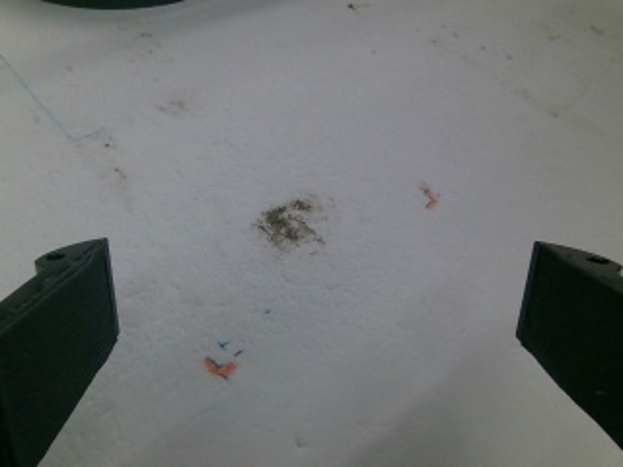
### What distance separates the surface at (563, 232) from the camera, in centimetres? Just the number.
16.4

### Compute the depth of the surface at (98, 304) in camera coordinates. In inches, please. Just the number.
3.2

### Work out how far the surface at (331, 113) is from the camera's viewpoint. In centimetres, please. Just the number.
18.3

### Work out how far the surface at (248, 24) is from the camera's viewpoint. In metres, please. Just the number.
0.215

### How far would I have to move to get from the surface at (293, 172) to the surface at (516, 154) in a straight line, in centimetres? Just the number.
9.8

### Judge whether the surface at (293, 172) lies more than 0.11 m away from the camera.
yes

